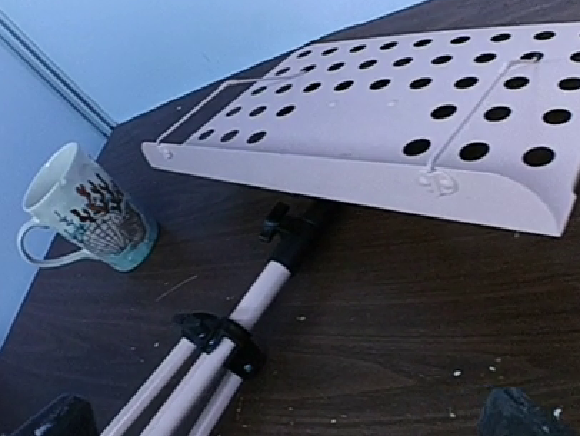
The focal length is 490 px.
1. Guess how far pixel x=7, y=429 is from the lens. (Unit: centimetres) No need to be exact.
Looks like 50 centimetres.
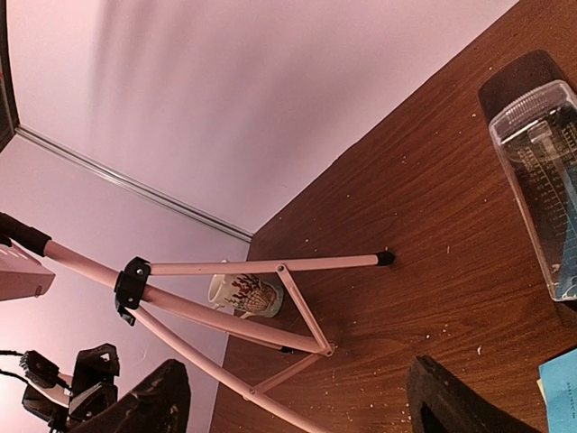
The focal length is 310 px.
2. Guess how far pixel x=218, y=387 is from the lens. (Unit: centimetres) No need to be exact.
Looks like 72 centimetres.
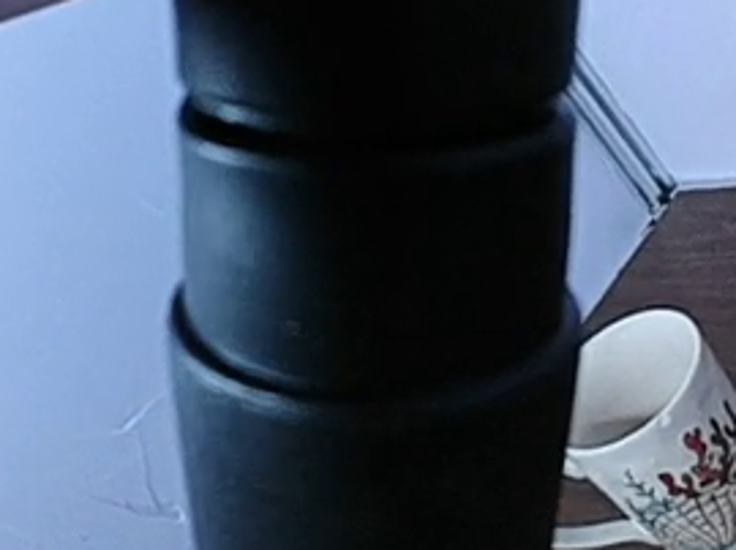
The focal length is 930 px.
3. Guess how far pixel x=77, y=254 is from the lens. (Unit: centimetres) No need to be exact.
Looks like 65 centimetres.
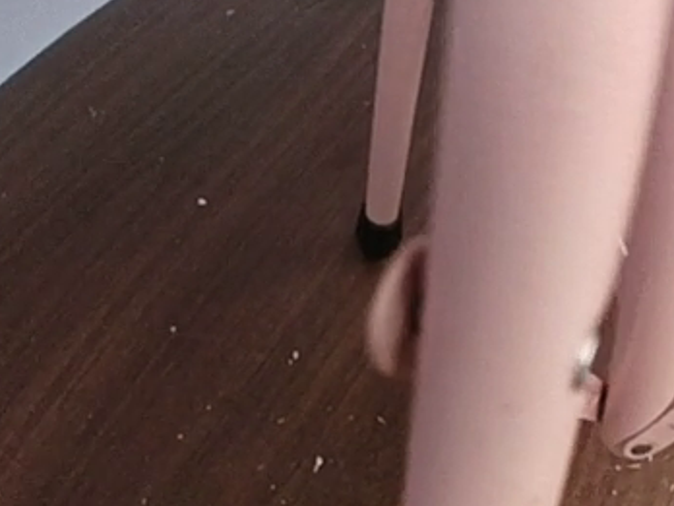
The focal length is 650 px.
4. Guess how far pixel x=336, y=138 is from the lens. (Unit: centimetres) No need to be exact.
Looks like 34 centimetres.
